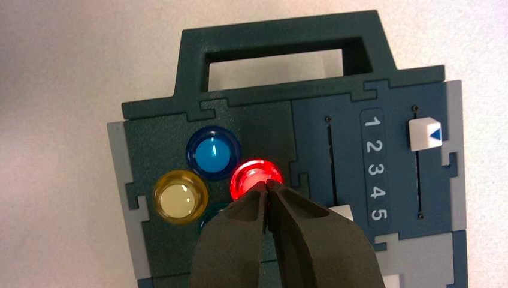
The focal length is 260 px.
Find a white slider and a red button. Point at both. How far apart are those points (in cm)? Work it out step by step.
White slider: at (426, 134), depth ≈ 14.9 cm
Red button: at (248, 174), depth ≈ 15.3 cm
Offset across the image ≈ 10.7 cm
Depth offset = 15.3 - 14.9 = 0.4 cm
Distance = sqrt(offset across the image^2 + depth offset^2) = sqrt(10.7^2 + 0.4^2) = 10.7 cm
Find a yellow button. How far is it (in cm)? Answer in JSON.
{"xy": [180, 194], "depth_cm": 14.9}
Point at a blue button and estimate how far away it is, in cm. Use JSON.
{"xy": [212, 153], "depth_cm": 14.7}
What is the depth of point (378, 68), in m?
0.156
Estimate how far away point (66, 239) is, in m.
0.244
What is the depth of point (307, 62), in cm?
24.2
